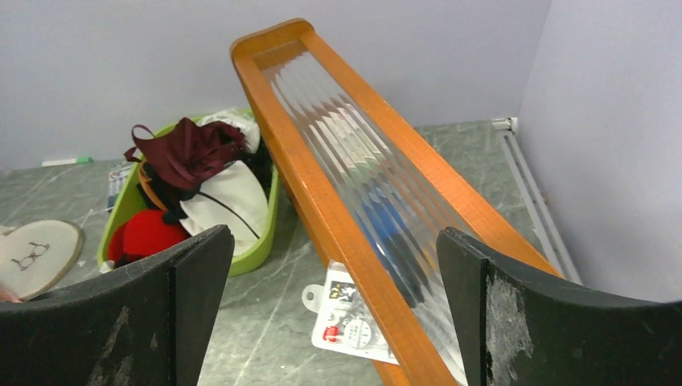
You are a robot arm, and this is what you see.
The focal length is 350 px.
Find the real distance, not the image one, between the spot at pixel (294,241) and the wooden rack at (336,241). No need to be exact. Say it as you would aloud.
three hundred sixty-six millimetres
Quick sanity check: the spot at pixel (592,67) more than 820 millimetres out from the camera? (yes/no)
no
